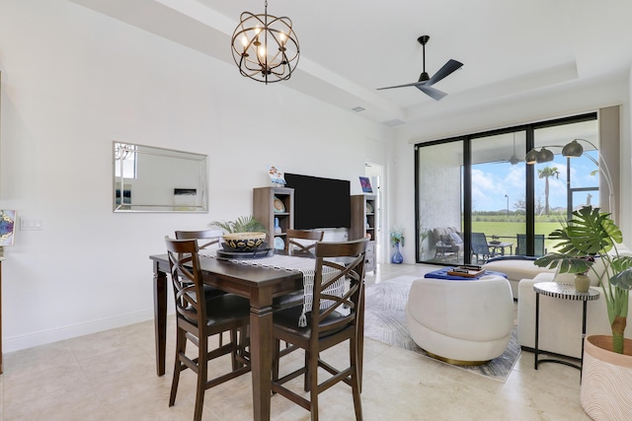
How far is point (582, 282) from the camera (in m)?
2.159
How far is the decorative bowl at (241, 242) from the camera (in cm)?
209.0
